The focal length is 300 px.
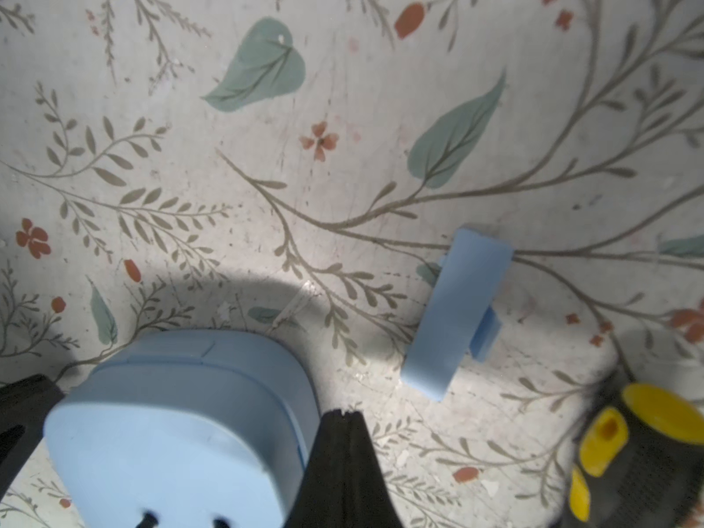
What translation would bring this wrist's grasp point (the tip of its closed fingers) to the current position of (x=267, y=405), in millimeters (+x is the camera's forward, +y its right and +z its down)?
(5, -27, -4)

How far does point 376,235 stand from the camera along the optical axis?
101mm

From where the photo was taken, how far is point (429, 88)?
8.4cm

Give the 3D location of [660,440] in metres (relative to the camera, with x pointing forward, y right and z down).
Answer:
(0.085, 0.085, 0.045)

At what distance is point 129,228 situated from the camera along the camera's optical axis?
4.57 inches

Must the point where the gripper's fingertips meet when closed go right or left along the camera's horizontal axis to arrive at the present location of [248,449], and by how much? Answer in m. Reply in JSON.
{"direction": "left", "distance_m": 0.030}

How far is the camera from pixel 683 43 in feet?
0.239

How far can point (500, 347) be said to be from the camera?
10.8 centimetres

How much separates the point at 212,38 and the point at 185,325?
0.335ft

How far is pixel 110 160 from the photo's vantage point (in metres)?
0.108

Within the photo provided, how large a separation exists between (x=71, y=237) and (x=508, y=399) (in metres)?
0.188

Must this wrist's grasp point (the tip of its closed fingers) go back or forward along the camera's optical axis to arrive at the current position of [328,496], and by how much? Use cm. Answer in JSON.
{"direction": "back", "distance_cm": 3.4}

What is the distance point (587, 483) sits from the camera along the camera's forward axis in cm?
10.0

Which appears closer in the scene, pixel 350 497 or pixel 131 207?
pixel 350 497

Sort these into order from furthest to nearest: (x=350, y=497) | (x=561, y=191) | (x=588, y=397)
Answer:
(x=588, y=397), (x=561, y=191), (x=350, y=497)

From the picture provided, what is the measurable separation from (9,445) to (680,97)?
0.856ft

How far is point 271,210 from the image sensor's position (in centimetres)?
10.4

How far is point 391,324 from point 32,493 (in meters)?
0.277

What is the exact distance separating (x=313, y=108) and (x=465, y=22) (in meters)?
0.046

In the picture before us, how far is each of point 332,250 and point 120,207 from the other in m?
0.086

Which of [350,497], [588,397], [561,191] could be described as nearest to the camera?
[350,497]

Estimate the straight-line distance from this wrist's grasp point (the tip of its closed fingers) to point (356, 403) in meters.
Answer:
0.031

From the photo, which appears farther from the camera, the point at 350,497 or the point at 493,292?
the point at 493,292

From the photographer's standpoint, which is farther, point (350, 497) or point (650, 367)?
point (650, 367)

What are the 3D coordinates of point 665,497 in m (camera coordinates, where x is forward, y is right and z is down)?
(0.087, 0.089, 0.062)

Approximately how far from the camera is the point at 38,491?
0.642 feet

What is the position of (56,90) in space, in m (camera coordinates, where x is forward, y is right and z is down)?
(0.102, -0.106, -0.058)
